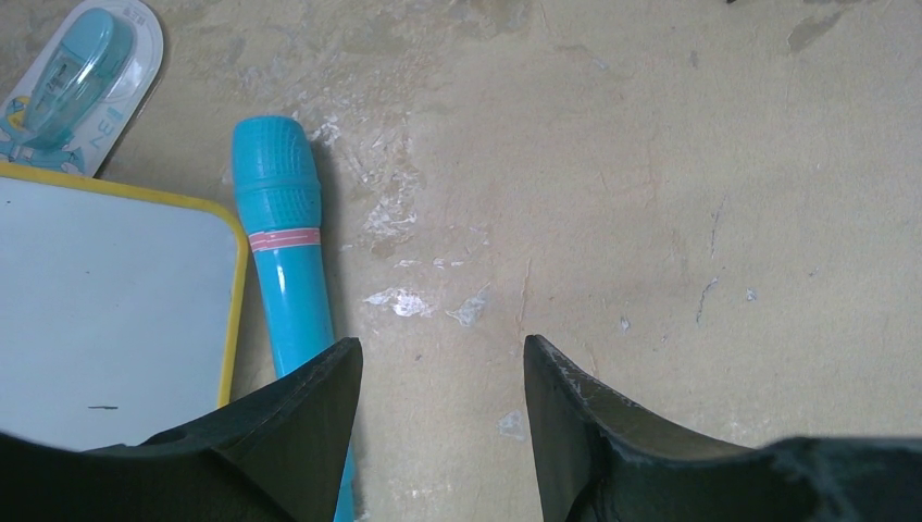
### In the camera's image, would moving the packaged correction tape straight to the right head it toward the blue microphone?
yes

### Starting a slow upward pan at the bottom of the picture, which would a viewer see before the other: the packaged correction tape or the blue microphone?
the blue microphone

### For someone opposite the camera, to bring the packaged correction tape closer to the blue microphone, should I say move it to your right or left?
left

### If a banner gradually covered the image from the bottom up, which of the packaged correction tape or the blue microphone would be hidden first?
the blue microphone

